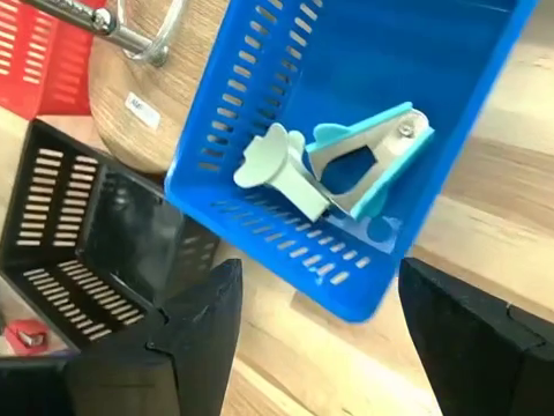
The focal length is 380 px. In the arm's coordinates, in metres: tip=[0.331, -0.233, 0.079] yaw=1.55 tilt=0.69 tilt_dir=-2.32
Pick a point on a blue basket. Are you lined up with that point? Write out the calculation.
Blue basket: at (315, 62)
Spot straight below the gripper: (404, 259)
Offset right in the picture ≈ -0.039 m
Offset up in the picture ≈ 0.101 m
Picture right, in the arm's axes = (cos(yaw), sin(yaw)) = (cos(1.55), sin(1.55)) = (0.021, 1.000)
Picture up, in the arm's axes = (-sin(yaw), cos(yaw)) = (-1.000, 0.021)
Move = offset right × picture right + offset up × picture up = -0.039 × (0.021, 1.000) + 0.101 × (-1.000, 0.021) = (-0.102, -0.037) m
New position = tip + move = (0.331, -0.233) + (-0.102, -0.037) = (0.229, -0.270) m
Length of the move = √((-0.102)² + (-0.037)²) = 0.109 m
Lined up (within 0.02 m)? 0.109 ≥ 0.02, so no
